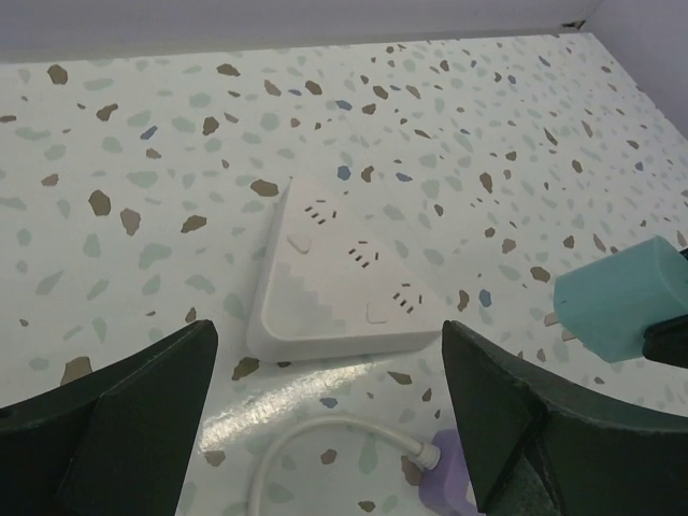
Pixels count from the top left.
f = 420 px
Out of the teal plug and the purple power strip @ (445, 493), which is farther from where the gripper's fingertips are? purple power strip
would the gripper's fingertips end up beyond the white power strip @ (335, 296) after going 1.2 inches forward? Return a boolean. False
quick one: does the white power strip @ (335, 296) move right or left to get to the teal plug? right
Measured from the white power strip @ (335, 296), is the purple power strip @ (445, 493) up or down in the camera frame? down
